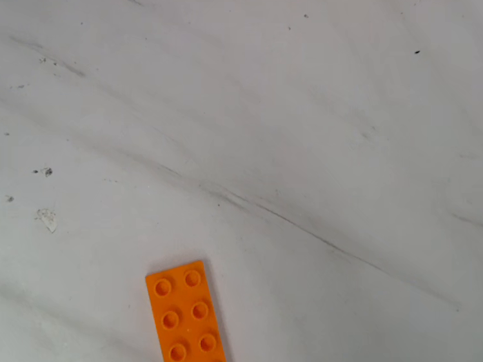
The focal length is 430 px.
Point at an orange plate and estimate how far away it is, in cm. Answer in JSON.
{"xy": [187, 322], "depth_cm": 23.2}
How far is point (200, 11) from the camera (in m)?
0.26
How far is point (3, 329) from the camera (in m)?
0.22
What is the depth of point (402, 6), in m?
0.29
